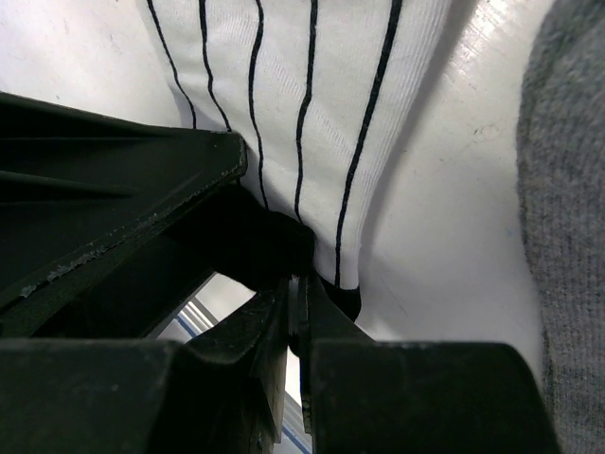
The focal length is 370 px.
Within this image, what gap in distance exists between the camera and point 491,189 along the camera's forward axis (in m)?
0.080

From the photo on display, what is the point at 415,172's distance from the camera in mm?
90

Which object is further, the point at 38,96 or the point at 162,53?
the point at 38,96

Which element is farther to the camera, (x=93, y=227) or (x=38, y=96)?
(x=38, y=96)

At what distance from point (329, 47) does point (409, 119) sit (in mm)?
24

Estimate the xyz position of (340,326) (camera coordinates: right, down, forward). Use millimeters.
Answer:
(8, 22, 83)

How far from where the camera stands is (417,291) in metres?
0.117

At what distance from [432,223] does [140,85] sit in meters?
0.129

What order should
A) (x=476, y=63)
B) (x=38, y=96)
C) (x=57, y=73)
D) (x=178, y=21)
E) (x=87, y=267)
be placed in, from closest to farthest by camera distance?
(x=476, y=63) → (x=87, y=267) → (x=178, y=21) → (x=57, y=73) → (x=38, y=96)

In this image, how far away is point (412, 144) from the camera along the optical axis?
0.086 meters

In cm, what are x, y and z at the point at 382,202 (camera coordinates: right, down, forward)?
(2.2, -0.7, 10.4)

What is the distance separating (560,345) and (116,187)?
0.386ft

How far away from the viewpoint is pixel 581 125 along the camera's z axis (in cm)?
5.9

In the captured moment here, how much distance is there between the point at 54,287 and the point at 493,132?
10.0cm

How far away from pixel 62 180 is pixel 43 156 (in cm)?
1.4

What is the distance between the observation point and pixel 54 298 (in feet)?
0.284

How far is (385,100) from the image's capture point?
82 millimetres

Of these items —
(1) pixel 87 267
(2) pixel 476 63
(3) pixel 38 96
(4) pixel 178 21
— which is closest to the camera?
(2) pixel 476 63

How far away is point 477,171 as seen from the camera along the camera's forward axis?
7.9 cm

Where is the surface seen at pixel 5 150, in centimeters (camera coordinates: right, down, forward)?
(-7.8, -2.0, 9.8)

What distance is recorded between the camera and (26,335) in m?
0.086

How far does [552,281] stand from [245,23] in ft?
0.314

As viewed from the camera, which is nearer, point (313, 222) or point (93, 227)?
point (93, 227)
